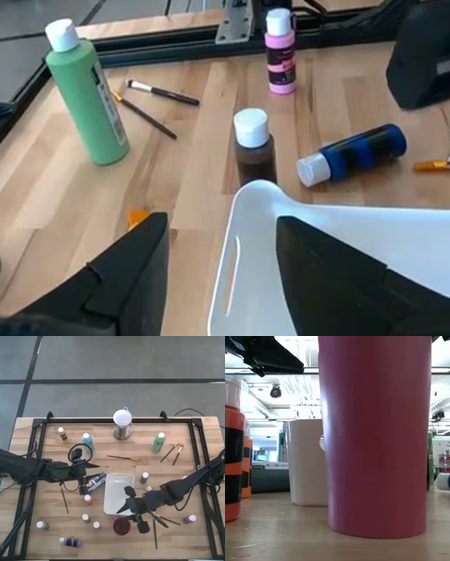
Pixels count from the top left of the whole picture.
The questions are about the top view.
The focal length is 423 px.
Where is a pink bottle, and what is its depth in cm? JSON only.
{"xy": [280, 51], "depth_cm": 48.7}
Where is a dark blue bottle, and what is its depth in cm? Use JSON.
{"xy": [358, 154], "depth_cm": 38.3}
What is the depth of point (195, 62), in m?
0.63
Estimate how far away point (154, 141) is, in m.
0.50
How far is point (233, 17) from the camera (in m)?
0.66
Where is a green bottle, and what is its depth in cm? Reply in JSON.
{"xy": [86, 92], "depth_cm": 42.7}
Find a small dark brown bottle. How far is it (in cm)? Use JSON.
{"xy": [252, 144], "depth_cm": 34.1}
